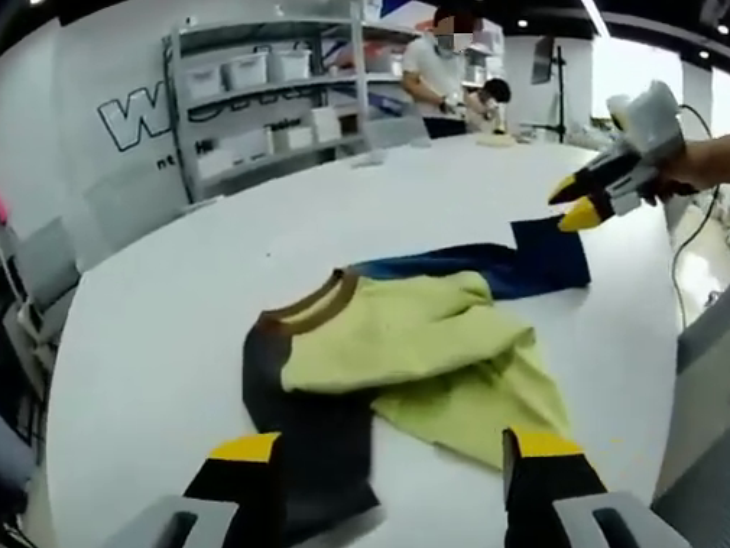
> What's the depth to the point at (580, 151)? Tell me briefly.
1.34 m.
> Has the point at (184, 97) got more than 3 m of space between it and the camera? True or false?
False
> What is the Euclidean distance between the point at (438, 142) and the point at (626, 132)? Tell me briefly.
It comes to 1.42 m.
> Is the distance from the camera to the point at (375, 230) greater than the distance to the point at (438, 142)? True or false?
False
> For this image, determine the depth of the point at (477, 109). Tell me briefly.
Approximately 1.62 m.
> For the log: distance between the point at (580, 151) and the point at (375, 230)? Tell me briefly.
About 1.57 m.
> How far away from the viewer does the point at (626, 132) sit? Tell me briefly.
Depth: 0.19 m.
